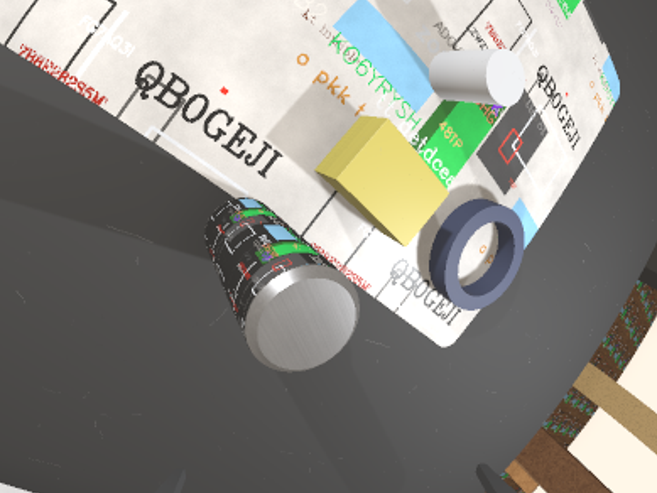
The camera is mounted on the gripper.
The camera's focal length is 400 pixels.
depth reading for the cylinder seen at (x=478, y=76) ... 0.252 meters
shallower of the can seen at (x=279, y=287) and the block seen at (x=384, y=178) ... the can
point (x=156, y=314) camera range ... 0.276 meters
